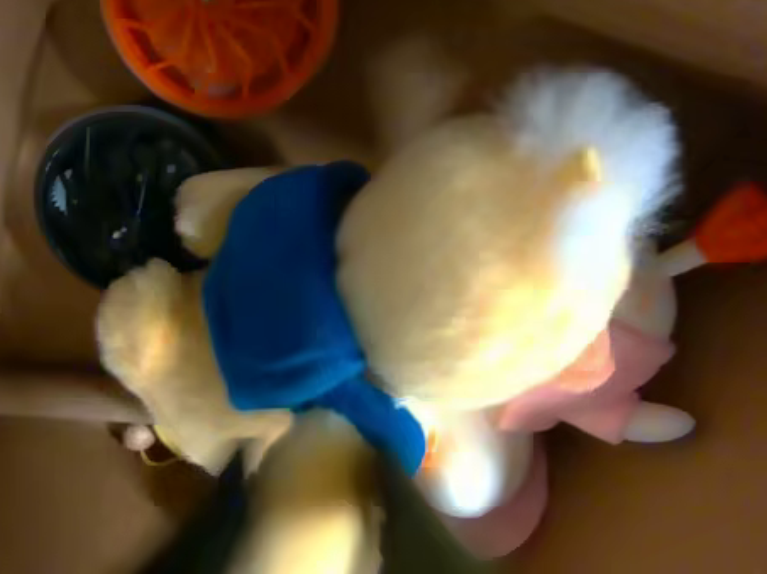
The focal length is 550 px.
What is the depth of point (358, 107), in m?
0.152
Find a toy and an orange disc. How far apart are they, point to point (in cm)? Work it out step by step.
Toy: at (454, 302), depth ≈ 8.1 cm
Orange disc: at (220, 26), depth ≈ 12.3 cm
Offset across the image ≈ 7.3 cm
Depth offset = 12.3 - 8.1 = 4.2 cm
Straight-line distance = sqrt(offset across the image^2 + depth offset^2) = sqrt(7.3^2 + 4.2^2) = 8.4 cm
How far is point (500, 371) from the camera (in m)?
0.085
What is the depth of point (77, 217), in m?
0.139
